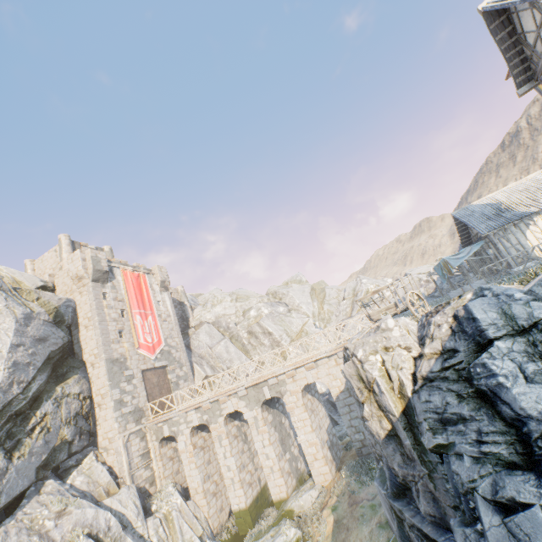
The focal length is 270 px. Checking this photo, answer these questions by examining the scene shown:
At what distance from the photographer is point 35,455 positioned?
14.4 metres

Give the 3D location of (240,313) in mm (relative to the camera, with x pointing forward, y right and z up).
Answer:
(39156, -4344, -6179)

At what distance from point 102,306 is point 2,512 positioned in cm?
1264

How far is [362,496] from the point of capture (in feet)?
40.8

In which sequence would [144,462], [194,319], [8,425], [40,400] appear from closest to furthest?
1. [8,425]
2. [40,400]
3. [144,462]
4. [194,319]

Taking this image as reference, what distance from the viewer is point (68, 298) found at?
2192 centimetres

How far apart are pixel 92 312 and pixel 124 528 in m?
14.2

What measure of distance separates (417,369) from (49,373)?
21.9m

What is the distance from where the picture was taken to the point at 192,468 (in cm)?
1891

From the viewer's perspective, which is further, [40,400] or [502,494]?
[40,400]

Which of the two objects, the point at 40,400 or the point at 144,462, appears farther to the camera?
the point at 144,462

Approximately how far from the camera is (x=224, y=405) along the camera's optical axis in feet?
61.6

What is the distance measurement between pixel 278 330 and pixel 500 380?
31.7 m

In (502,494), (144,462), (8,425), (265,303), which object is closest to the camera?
(502,494)

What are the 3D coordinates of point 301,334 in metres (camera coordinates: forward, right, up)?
(35.66, 3.96, -8.41)

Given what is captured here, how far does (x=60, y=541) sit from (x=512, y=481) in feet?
61.9

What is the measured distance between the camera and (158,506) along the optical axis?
1762cm

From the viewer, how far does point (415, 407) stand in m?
6.16

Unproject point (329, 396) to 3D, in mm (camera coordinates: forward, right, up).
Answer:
(29688, 6448, -13777)

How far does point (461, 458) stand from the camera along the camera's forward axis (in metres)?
4.98

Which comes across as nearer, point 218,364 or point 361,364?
point 361,364

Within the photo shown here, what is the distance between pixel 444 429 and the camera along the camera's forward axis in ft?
17.8

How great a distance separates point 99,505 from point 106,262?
17045 mm
